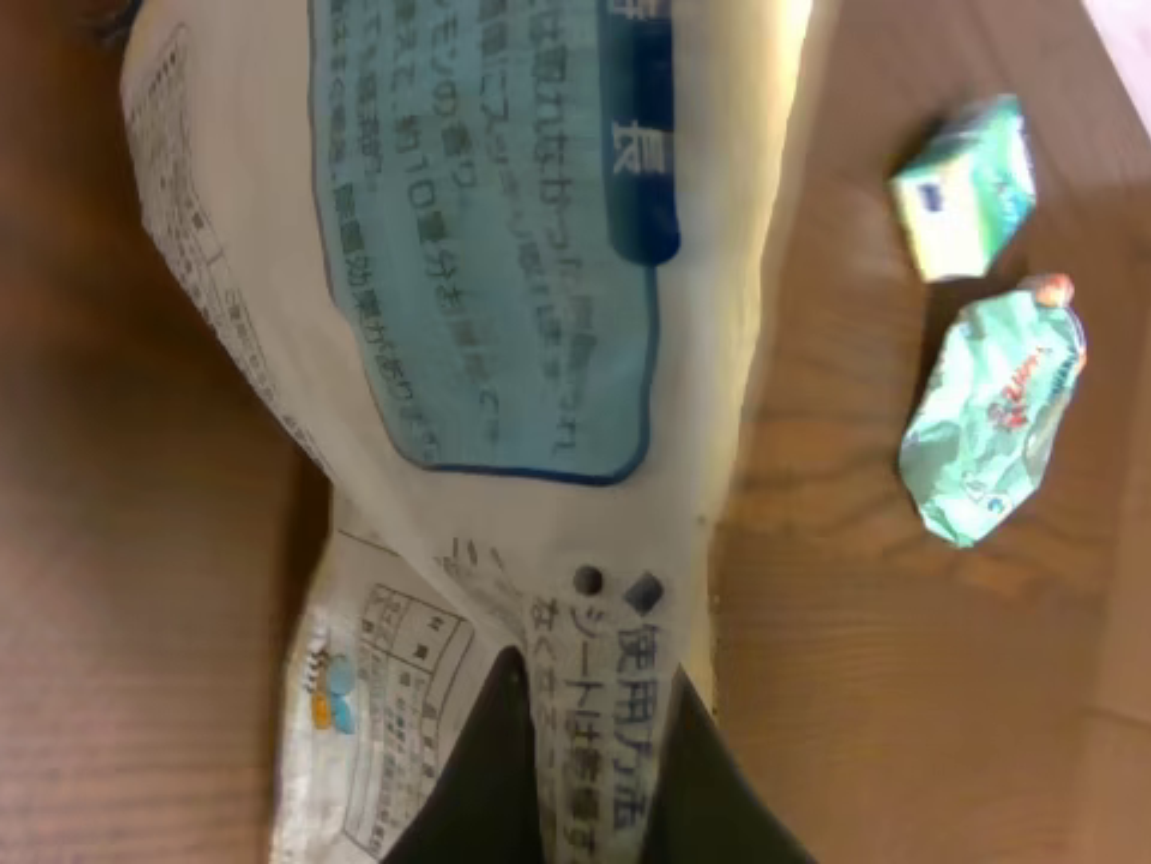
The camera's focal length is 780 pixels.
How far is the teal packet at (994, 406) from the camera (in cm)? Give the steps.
True size: about 12.4 cm
Edges: (941, 536), (1048, 277)
Size in pixels = sqrt((1048 - 941)^2 + (536 - 277)^2) = 280 px
Distance from the camera = focal length * true size / size in pixels = 780 * 12.4 / 280 = 34.5 cm
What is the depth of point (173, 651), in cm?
15.4
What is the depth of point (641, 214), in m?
0.06
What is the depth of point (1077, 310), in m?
0.50
